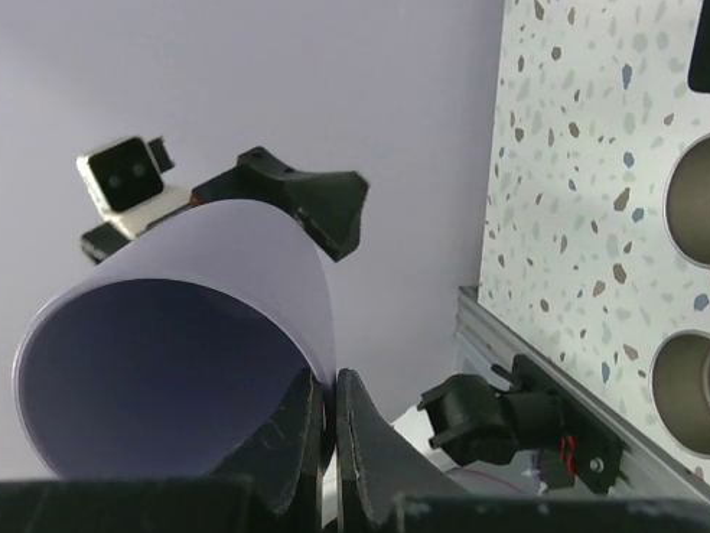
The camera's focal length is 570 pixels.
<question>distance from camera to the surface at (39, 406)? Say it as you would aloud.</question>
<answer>Fourteen centimetres</answer>
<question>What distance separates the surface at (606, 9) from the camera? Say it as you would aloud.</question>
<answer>Fifty-four centimetres</answer>
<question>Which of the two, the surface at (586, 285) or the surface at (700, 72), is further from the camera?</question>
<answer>The surface at (586, 285)</answer>
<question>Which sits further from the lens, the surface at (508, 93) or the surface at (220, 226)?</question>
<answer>The surface at (508, 93)</answer>
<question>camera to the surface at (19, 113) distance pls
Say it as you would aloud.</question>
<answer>Sixty-eight centimetres</answer>
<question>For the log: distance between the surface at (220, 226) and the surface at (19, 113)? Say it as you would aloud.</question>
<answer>Sixty-six centimetres</answer>
